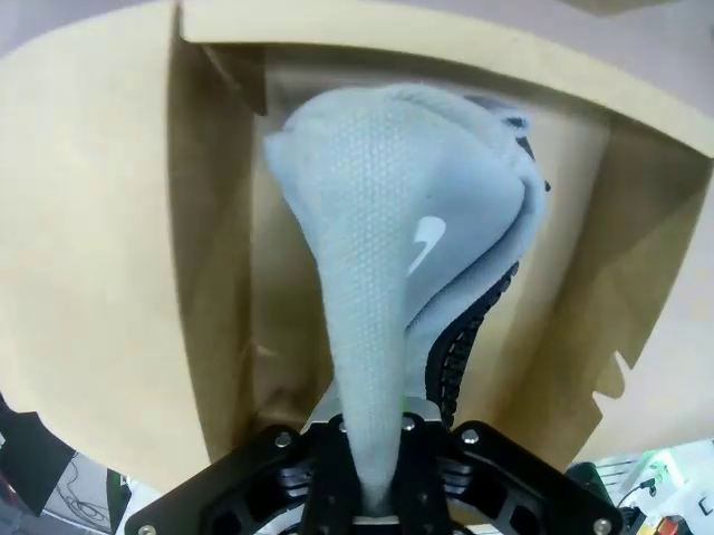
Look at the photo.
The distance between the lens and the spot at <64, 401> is 0.176 m.
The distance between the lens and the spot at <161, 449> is 0.175 m.
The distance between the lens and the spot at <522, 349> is 0.242 m.
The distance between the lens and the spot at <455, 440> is 0.102 m.
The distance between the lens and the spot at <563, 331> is 0.213 m.
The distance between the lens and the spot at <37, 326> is 0.154 m.
